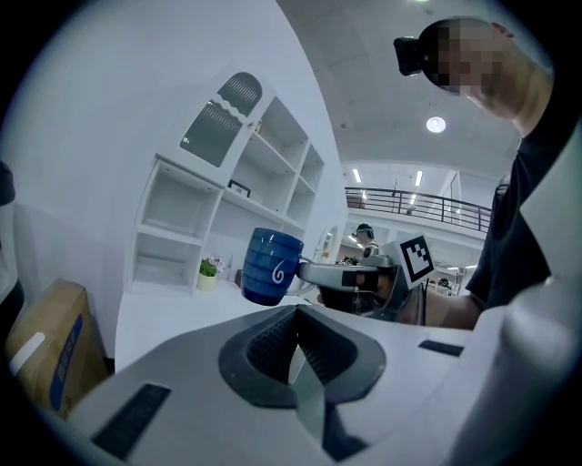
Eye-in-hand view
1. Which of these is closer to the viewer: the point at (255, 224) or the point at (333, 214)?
the point at (255, 224)
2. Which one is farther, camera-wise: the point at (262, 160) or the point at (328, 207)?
the point at (328, 207)
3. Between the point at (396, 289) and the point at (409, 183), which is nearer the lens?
the point at (396, 289)
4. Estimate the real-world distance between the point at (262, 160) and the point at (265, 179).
16.6 cm
